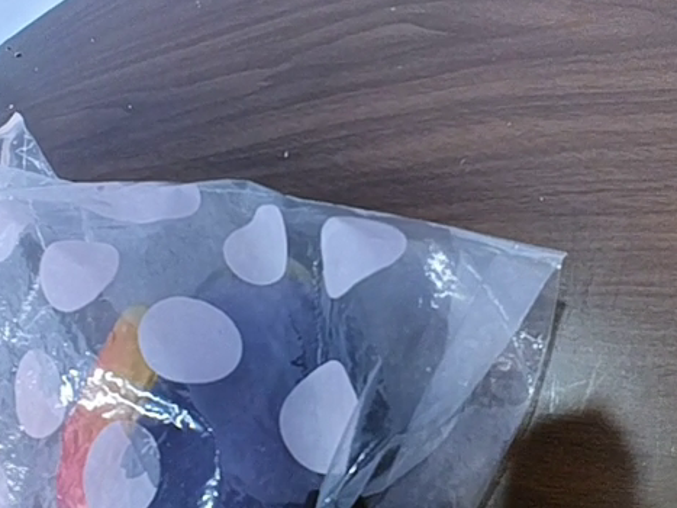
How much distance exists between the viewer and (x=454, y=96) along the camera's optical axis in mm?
187

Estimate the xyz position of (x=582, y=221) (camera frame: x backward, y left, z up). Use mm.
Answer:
(-147, -79, 11)

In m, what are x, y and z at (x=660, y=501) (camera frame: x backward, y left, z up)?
(-0.106, -0.091, -0.070)

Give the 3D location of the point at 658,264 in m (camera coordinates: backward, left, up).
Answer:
(-0.131, -0.100, -0.003)

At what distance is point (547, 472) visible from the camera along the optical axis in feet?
0.409

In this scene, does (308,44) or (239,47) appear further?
(239,47)

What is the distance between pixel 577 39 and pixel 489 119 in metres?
0.054

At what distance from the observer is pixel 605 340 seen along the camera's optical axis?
0.131 m

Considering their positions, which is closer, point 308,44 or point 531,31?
point 531,31

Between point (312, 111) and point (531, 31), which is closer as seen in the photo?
point (531, 31)

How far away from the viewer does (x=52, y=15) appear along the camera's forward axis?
494 millimetres

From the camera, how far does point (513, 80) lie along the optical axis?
17.7 centimetres

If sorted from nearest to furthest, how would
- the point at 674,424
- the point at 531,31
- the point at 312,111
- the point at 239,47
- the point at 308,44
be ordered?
the point at 674,424, the point at 531,31, the point at 312,111, the point at 308,44, the point at 239,47

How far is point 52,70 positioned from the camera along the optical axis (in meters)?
0.403

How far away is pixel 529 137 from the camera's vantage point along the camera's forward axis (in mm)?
166

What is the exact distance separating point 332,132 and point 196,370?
0.124m

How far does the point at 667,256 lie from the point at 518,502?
3.46 inches

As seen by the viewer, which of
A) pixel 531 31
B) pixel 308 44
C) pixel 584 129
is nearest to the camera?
pixel 584 129

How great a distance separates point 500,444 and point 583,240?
0.069 metres

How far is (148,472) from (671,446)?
0.471 feet

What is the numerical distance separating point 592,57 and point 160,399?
0.192 meters

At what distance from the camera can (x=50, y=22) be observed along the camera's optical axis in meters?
0.485

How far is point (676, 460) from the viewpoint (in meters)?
0.109
